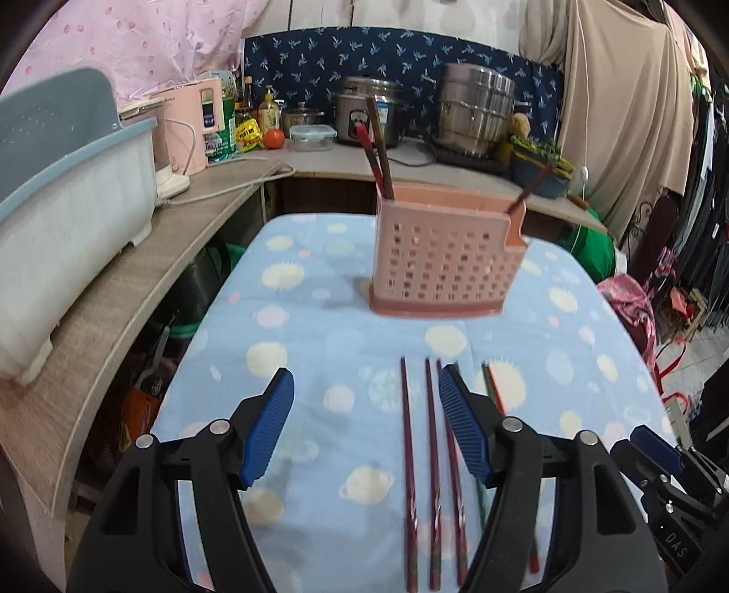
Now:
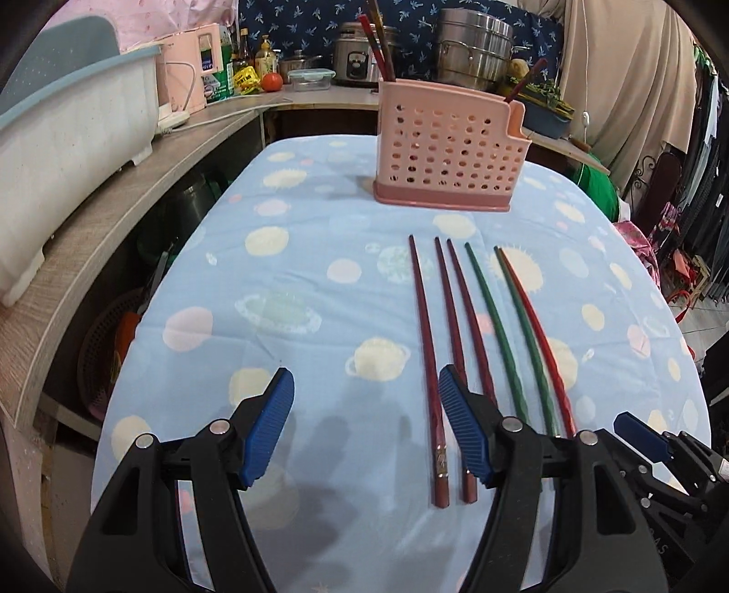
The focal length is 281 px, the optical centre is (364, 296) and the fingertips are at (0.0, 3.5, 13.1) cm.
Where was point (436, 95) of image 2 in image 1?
[434, 215]
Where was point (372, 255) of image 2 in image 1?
[365, 381]
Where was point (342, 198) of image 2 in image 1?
[339, 308]
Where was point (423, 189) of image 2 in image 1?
[418, 303]
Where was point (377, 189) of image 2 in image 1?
[372, 298]
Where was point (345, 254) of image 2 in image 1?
[340, 379]
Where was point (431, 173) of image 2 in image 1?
[426, 288]
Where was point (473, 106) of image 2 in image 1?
[472, 224]
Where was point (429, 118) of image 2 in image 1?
[427, 237]
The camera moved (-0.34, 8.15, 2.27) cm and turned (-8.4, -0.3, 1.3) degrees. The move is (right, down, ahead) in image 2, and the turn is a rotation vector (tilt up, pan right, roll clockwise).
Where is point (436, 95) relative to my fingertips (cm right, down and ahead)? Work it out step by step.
Match in image 1: (434, 215)
Lens distortion: too large to triangulate
Depth: about 21.6 cm
Right of the camera: about 7.0 cm
Down from the camera: about -19.5 cm
Offset = (right, down, depth) - fingertips = (7.0, -19.5, 21.6) - (0.0, 3.5, 13.1) = (7.0, -23.0, 8.5) cm
Between the fingers? no
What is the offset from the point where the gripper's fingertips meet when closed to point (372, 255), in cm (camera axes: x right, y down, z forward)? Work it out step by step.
Match in image 1: (365, 381)
Lens distortion: small
With the camera's turn undone = (365, 381) rotated by (8.4, 0.3, -1.3) degrees = (368, 338)
Parallax in y = 338 - 255 = 83 px
Pixels from centre = 338 - 296 = 42 px
Depth = (focal length * move down - pixels from centre * move ahead) / parallax = (281 * 8.15 - 42 * 2.27) / 83 = (2290.15 - 95.34) / 83 = 2194.81 / 83 = 26.4 cm
Right of the camera = (x - centre x) * depth / focal length = (372 - 364) * 26.4 / 281 = 0.8 cm
Down from the camera = (y - centre y) * depth / focal length = (255 - 296) * 26.4 / 281 = -3.9 cm
Offset = (right, down, depth) - fingertips = (0.8, -3.9, 26.4) - (0.0, 3.5, 13.1) = (0.8, -7.4, 13.3) cm
Between the fingers? no
